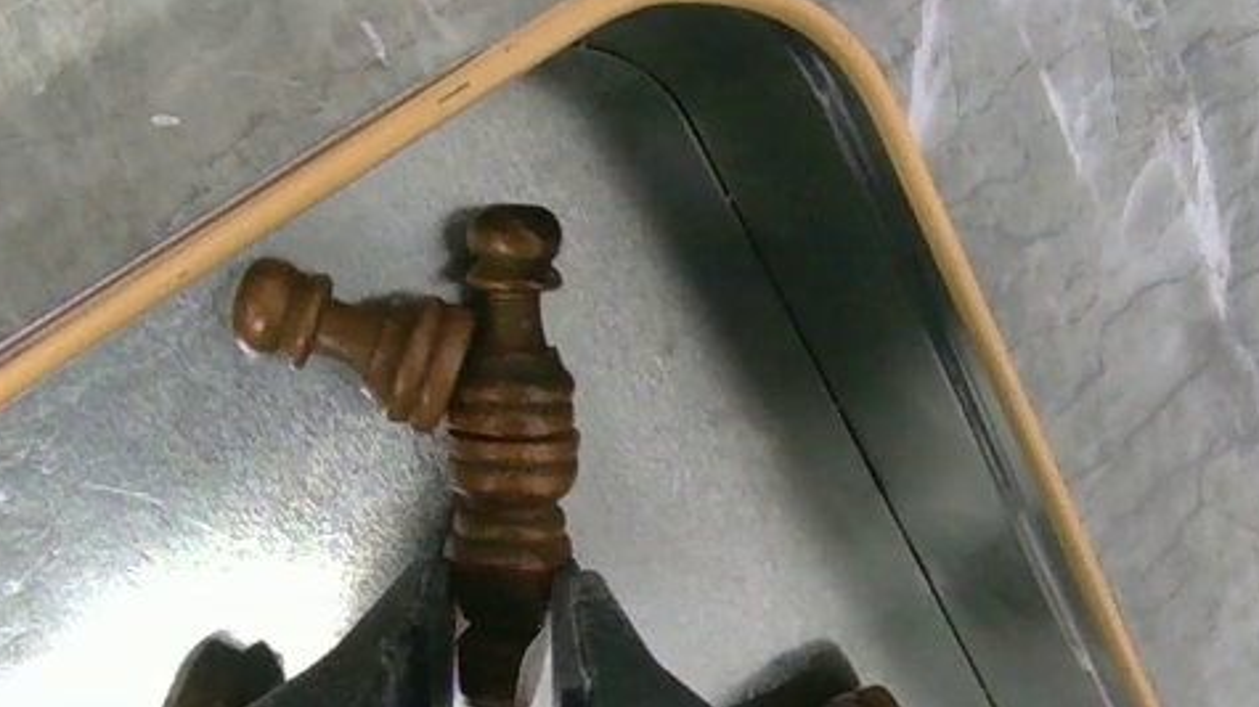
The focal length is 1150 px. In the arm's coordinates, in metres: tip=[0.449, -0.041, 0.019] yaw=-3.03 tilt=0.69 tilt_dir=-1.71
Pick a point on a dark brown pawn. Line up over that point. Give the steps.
Dark brown pawn: at (510, 403)
Going straight down, the gripper lands at: (506, 594)
Gap right in the picture ≈ 0.001 m
Gap up in the picture ≈ 0.025 m
Picture right, in the arm's axes = (cos(yaw), sin(yaw)) = (cos(-3.03), sin(-3.03)) = (-0.994, -0.111)
Picture up, in the arm's axes = (-sin(yaw), cos(yaw)) = (0.111, -0.994)
Move = gap right × picture right + gap up × picture up = 0.001 × (-0.994, -0.111) + 0.025 × (0.111, -0.994) = (0.002, -0.025) m
New position = tip + move = (0.449, -0.041) + (0.002, -0.025) = (0.451, -0.066) m
Length of the move = √(0.002² + (-0.025)²) = 0.025 m
Lined up before moving (within 0.02 m)? 0.025 ≥ 0.02, so no
